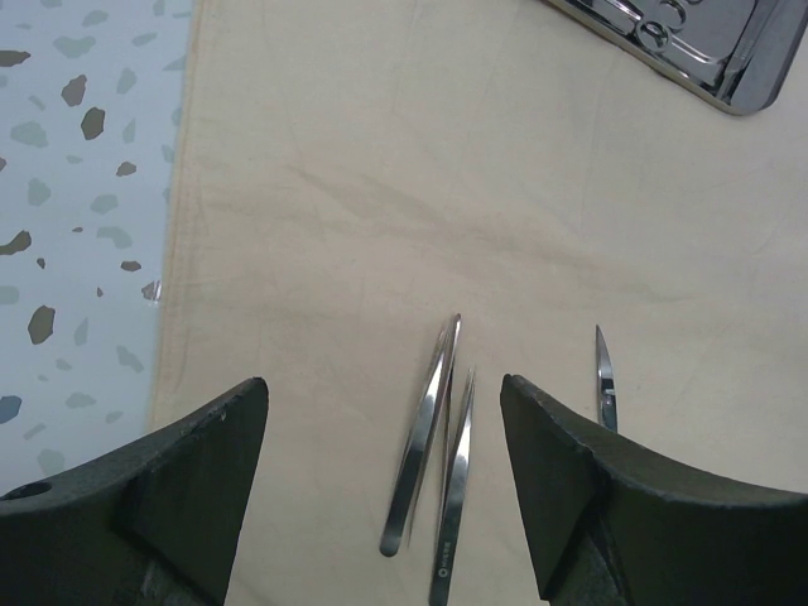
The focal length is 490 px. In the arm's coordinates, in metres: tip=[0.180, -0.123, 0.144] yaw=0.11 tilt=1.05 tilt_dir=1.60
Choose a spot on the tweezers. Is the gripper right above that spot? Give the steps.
Tweezers: at (438, 378)
Where the gripper would land: (361, 398)
Error right in the image ≈ 0.044 m
Error up in the image ≈ 0.011 m
Image right, in the arm's axes = (cos(yaw), sin(yaw)) = (cos(0.11), sin(0.11)) = (0.994, 0.110)
Image up, in the arm's axes = (-sin(yaw), cos(yaw)) = (-0.110, 0.994)
Move = error right × image right + error up × image up = 0.044 × (0.994, 0.110) + 0.011 × (-0.110, 0.994) = (0.043, 0.016) m
Goal = tip + move = (0.180, -0.123) + (0.043, 0.016) = (0.223, -0.107) m
Distance to move = √(0.043² + 0.016²) = 0.046 m
Lined up (within 0.02 m)? 0.046 ≥ 0.02, so no
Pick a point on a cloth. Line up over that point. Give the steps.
Cloth: at (397, 164)
Where the gripper would land: (361, 398)
Error right in the image ≈ 0.019 m
Error up in the image ≈ 0.142 m
Image right, in the arm's axes = (cos(yaw), sin(yaw)) = (cos(0.11), sin(0.11)) = (0.994, 0.110)
Image up, in the arm's axes = (-sin(yaw), cos(yaw)) = (-0.110, 0.994)
Move = error right × image right + error up × image up = 0.019 × (0.994, 0.110) + 0.142 × (-0.110, 0.994) = (0.003, 0.143) m
Goal = tip + move = (0.180, -0.123) + (0.003, 0.143) = (0.183, 0.020) m
Distance to move = √(0.003² + 0.143²) = 0.143 m
Lined up already (within 0.02 m)? 0.143 ≥ 0.02, so no
